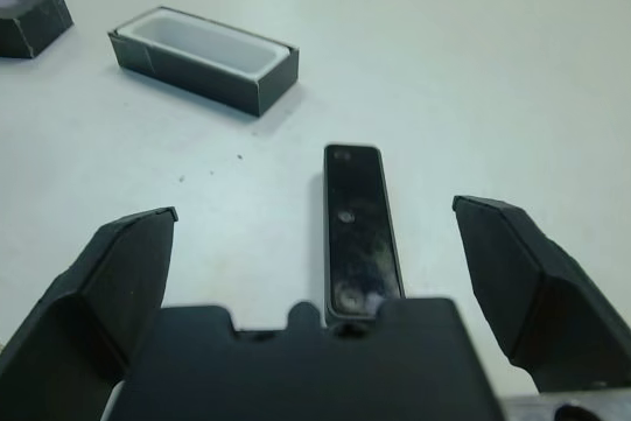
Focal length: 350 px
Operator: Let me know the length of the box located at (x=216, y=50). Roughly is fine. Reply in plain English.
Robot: The longest measurement of the box located at (x=216, y=50) is around 11 cm.
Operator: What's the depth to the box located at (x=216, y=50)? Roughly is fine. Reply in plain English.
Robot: In this image, the depth of the box located at (x=216, y=50) is roughly 22 cm.
